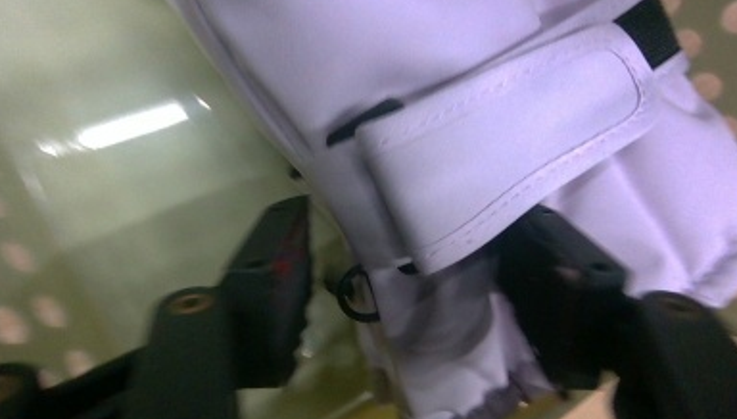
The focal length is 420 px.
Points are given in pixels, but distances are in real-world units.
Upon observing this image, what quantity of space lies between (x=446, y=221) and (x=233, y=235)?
7.7 cm

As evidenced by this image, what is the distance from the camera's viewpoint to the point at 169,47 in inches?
4.85

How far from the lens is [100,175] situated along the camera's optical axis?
117 mm

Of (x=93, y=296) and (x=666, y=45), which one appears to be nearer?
(x=666, y=45)

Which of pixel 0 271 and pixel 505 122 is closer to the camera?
pixel 505 122

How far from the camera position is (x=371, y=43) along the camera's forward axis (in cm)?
7.1

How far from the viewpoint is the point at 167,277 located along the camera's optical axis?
0.12 meters

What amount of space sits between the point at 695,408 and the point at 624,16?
7.0cm

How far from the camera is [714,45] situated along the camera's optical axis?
0.12 meters

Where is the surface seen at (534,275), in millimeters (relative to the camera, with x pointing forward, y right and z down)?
(79, 32, 13)

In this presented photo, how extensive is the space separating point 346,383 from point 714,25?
15.3 centimetres

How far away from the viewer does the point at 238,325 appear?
69 millimetres

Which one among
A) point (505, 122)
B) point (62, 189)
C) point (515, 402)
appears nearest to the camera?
point (505, 122)

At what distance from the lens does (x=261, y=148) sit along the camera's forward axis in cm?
12.9

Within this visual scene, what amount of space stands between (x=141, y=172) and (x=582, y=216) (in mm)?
116

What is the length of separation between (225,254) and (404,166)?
3.02 inches

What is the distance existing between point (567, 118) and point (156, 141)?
0.355 ft

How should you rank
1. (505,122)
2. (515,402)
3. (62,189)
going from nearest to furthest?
1. (505,122)
2. (515,402)
3. (62,189)

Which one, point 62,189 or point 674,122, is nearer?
point 674,122

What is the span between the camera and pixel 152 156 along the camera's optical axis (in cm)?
12.1

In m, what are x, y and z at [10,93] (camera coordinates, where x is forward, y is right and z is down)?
(0.112, -0.096, -0.031)

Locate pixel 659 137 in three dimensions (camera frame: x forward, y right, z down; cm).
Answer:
(8.6, 6.0, -1.5)

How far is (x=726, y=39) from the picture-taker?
0.389 ft
